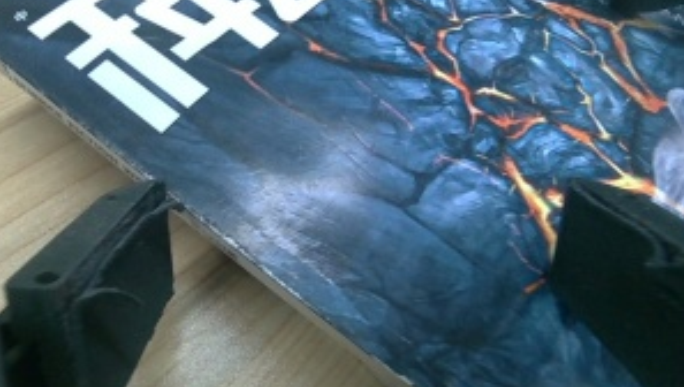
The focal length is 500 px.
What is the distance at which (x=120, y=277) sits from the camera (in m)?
0.070

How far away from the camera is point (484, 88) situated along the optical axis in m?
0.128

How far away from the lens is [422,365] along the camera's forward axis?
81 mm

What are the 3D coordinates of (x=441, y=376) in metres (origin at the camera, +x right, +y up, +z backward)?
(0.016, -0.029, -0.081)

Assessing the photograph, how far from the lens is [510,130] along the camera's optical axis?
4.85 inches

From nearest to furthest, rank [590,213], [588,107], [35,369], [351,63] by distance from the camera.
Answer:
[35,369] → [590,213] → [351,63] → [588,107]

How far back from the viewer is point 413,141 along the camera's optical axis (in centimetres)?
10.1

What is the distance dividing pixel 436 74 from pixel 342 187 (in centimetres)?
4.0

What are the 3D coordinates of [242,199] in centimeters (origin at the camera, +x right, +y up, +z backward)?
(-1.8, -0.1, -8.8)

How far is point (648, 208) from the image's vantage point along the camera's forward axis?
7.9cm

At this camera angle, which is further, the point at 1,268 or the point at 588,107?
the point at 588,107

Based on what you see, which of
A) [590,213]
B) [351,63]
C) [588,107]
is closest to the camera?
[590,213]

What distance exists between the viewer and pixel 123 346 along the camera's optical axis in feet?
0.233

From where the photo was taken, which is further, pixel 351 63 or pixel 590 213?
pixel 351 63

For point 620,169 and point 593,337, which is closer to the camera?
point 593,337

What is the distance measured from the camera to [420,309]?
8.6cm

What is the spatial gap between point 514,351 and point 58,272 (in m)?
0.071

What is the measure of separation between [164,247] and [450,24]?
97 mm

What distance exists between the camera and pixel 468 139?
0.342 feet

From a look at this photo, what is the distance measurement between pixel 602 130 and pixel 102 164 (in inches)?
5.06

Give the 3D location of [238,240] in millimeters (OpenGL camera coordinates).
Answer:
(-18, -8, -84)

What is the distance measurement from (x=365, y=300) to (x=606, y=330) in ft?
0.125
